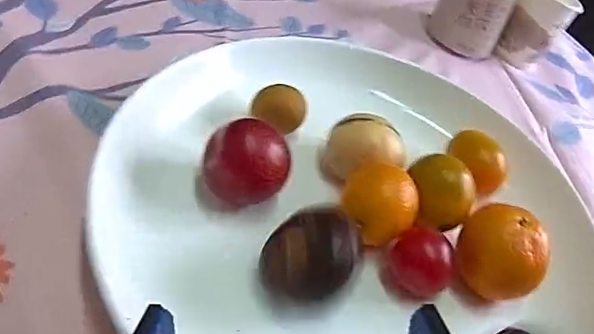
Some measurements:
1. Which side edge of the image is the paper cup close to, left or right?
right
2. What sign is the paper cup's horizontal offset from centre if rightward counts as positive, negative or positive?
positive
